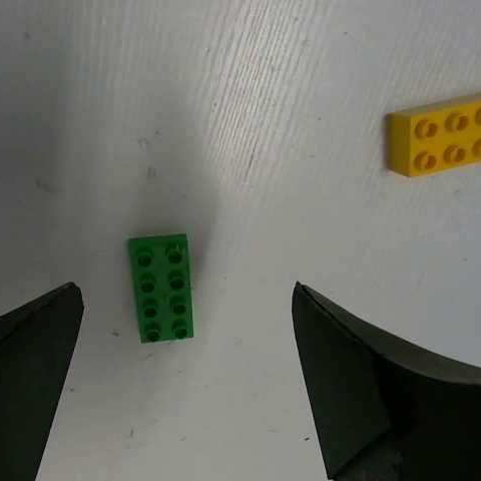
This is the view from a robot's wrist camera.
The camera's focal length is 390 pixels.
Which way in the image should the green brick at (160, 276) be dragged so it ends up nearer the yellow brick at (435, 137), left or right? -> right
When a scanner sweeps this picture from top to bottom, does it reach the green brick at (160, 276) later than the yellow brick at (435, 137)? -> yes
If the photo were flipped upside down, which of the yellow brick at (435, 137) or the green brick at (160, 276) would end up nearer the top edge? -> the green brick
